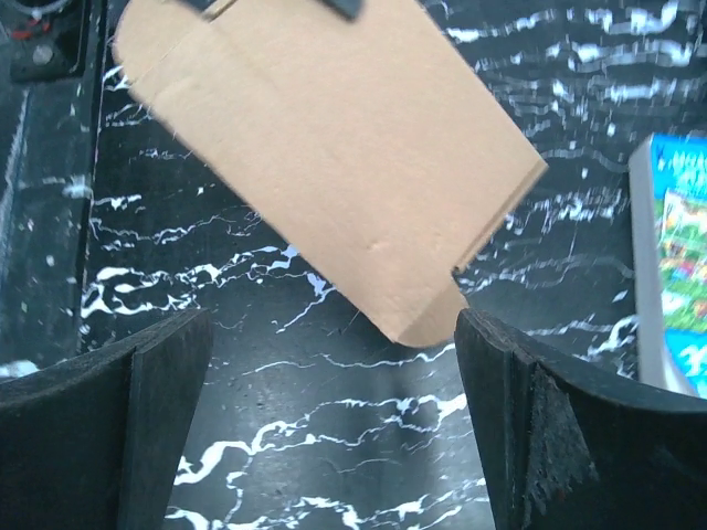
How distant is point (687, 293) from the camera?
0.285 meters

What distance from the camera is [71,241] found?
14.34 inches

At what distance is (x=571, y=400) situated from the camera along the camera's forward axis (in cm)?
8.2

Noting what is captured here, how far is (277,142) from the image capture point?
0.696 feet

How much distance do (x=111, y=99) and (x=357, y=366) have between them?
1.103ft

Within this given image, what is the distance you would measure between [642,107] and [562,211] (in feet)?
0.402

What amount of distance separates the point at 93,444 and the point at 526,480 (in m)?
0.096

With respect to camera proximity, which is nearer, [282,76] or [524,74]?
[282,76]

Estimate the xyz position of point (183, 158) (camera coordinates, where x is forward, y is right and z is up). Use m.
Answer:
(0.378, -0.149, 0.097)

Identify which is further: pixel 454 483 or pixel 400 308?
pixel 454 483

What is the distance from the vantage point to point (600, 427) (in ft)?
0.241

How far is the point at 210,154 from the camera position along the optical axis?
205mm

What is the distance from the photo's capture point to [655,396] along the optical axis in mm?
75

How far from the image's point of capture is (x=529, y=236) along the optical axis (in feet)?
1.097

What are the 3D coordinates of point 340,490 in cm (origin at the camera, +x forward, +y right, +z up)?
(29.0, -0.9, -14.9)

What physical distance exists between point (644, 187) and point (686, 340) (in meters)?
0.115

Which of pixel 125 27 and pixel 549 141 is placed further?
pixel 549 141
